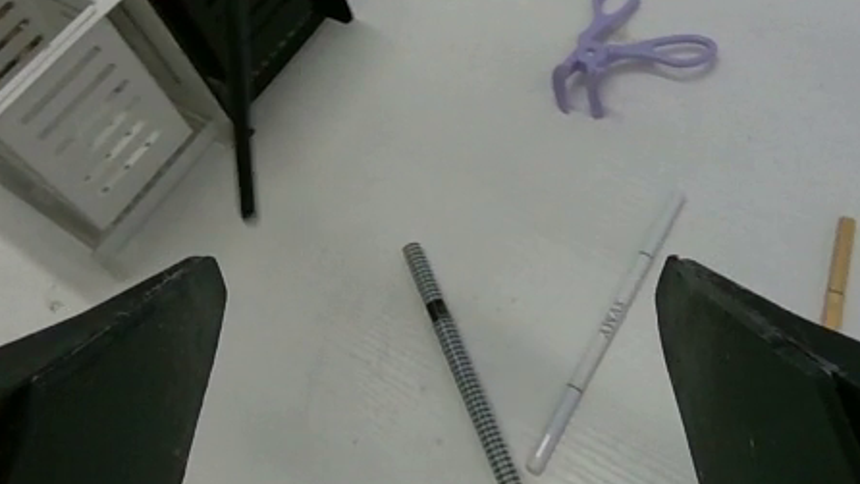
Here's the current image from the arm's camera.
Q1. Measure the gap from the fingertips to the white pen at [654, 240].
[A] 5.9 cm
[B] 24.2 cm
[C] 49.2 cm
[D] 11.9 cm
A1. [B]

